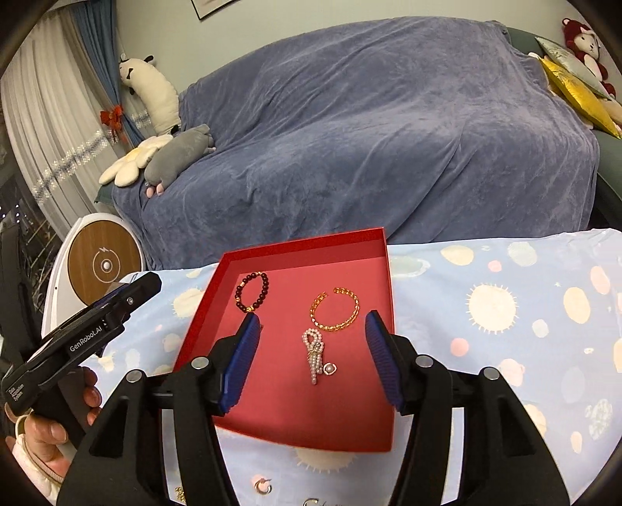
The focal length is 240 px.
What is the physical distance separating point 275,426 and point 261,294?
17.9 cm

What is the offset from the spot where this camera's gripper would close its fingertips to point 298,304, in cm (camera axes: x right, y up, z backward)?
(-1.7, -2.9, -17.2)

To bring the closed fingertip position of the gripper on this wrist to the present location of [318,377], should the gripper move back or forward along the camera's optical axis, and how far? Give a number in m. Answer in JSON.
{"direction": "forward", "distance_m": 0.095}

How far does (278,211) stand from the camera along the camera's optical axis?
0.793 meters

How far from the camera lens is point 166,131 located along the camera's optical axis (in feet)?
4.373

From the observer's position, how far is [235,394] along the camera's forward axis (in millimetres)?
67

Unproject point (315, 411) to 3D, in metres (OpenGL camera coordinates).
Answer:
(0.004, -0.155, -0.198)

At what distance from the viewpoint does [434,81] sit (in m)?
0.717

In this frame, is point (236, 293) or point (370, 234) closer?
point (370, 234)

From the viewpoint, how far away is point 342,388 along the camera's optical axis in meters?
0.208

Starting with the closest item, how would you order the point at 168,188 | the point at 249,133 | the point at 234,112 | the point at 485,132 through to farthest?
the point at 485,132 < the point at 168,188 < the point at 249,133 < the point at 234,112

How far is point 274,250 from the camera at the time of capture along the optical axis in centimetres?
33.2

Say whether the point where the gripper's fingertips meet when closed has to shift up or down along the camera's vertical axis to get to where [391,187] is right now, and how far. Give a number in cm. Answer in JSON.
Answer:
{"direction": "up", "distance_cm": 22.4}

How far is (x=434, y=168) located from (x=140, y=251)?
1.359 metres

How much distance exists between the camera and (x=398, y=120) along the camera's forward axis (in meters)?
0.670

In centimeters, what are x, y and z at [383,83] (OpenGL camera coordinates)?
(29.8, 70.3, -78.0)

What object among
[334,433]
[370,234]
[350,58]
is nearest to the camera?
[334,433]

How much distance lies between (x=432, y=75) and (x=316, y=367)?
1.126 meters

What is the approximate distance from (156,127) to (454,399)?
2001 millimetres

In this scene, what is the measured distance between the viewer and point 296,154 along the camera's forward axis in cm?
71.9

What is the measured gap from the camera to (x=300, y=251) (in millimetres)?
326

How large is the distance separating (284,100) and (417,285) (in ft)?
3.332

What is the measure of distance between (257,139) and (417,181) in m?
0.742

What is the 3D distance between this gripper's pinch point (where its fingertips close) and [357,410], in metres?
0.132

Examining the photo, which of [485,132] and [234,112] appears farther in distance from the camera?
[234,112]

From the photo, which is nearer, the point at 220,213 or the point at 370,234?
the point at 370,234

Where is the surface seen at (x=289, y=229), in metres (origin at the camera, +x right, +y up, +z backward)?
(-0.074, 0.081, -0.818)
